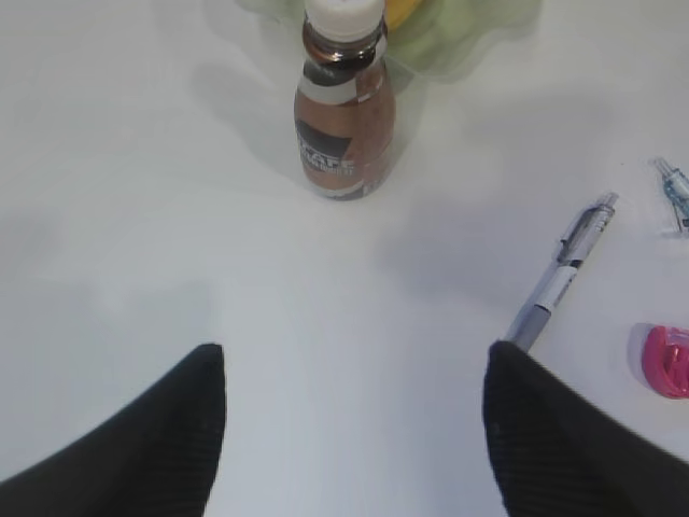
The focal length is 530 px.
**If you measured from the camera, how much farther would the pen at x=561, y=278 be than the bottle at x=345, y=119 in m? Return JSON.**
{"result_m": 0.07}

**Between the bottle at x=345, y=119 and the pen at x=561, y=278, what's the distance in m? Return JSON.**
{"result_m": 0.17}

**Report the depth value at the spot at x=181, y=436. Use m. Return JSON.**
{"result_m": 0.09}

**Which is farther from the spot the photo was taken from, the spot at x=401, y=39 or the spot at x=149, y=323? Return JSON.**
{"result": "spot at x=401, y=39"}

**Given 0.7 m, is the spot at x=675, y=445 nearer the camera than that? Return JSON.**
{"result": true}

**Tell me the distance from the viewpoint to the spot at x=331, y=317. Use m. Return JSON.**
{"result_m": 0.33}

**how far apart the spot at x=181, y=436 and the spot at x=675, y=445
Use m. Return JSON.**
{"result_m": 0.32}

